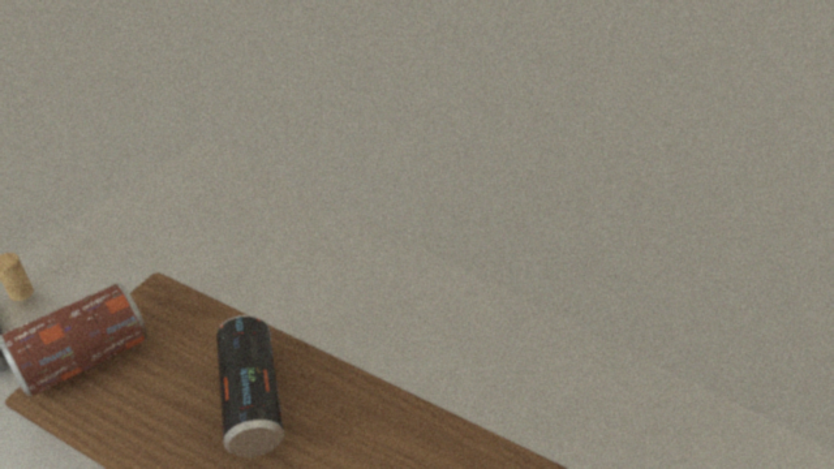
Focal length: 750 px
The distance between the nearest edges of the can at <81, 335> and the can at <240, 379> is 7.3 cm.
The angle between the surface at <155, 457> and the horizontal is 0 deg.
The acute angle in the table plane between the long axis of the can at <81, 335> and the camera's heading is 51 deg.
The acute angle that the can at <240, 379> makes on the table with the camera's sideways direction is 76 deg.
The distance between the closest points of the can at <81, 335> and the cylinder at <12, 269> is 8.9 cm.
